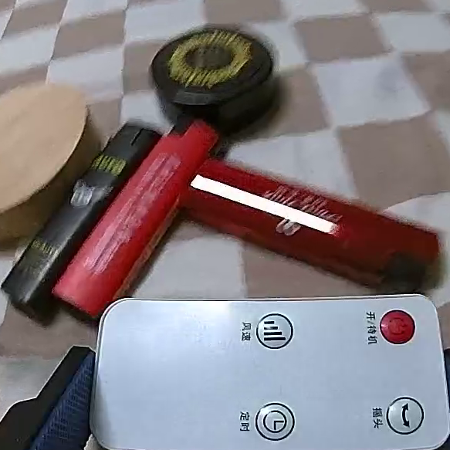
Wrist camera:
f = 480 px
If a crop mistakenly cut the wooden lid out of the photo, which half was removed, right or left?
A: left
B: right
A
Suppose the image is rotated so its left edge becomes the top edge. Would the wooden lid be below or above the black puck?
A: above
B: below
A
